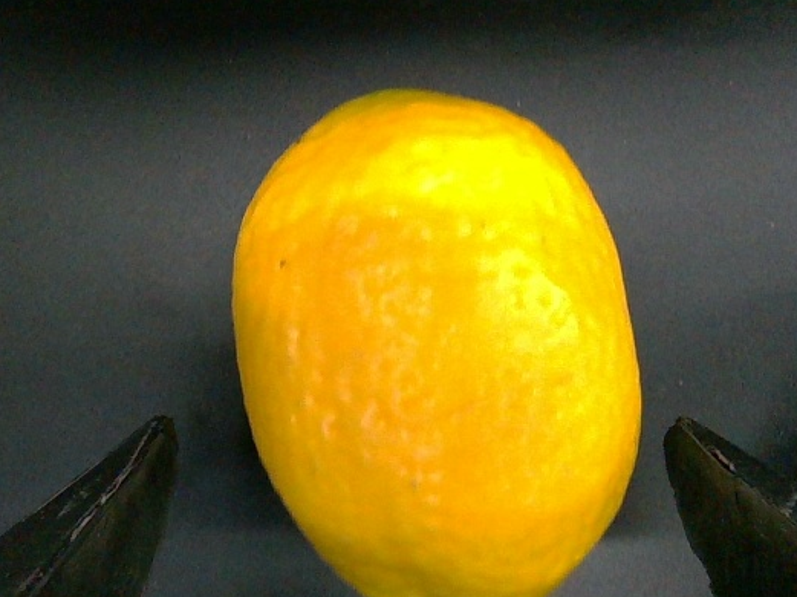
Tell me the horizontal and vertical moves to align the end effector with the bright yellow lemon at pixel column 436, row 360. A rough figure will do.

Right 1 millimetre, then up 29 millimetres.

